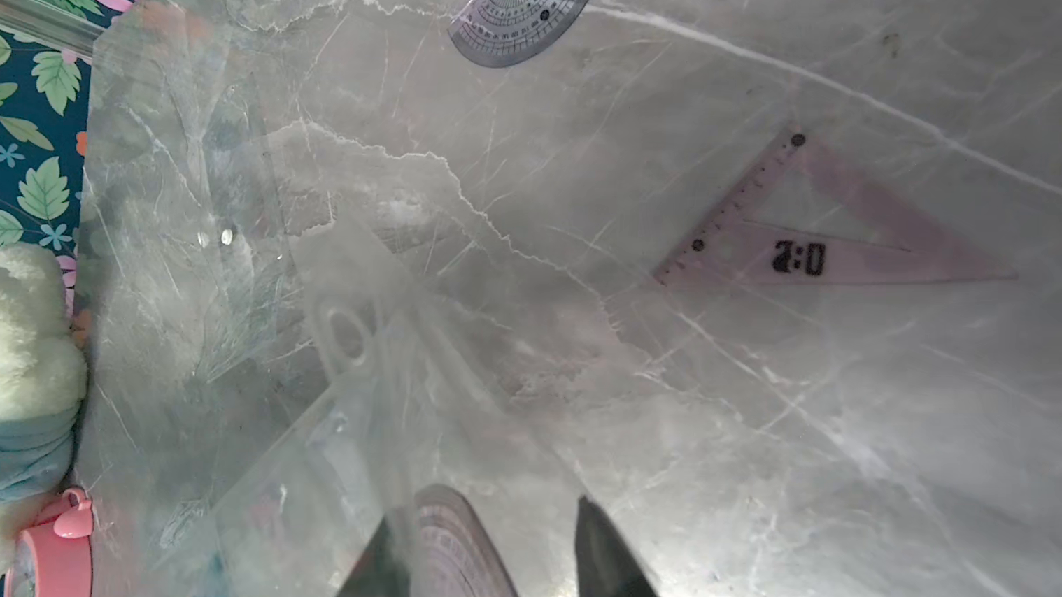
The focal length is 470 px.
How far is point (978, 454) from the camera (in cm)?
14.2
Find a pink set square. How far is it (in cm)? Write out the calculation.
Location: (835, 242)
Edge pixels: (832, 150), (835, 283)
Apparent span = √((835 - 832)² + (283 - 150)²) = 133 px
Physical span ≈ 4.5 cm
Depth = focal length · physical span / apparent span = 470 · 4.5 / 133 = 15.9 cm
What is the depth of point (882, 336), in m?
0.157
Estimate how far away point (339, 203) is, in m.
0.315
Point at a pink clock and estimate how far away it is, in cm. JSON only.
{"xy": [50, 575], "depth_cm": 45.1}
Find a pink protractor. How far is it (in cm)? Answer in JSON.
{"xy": [464, 582], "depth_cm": 23.3}
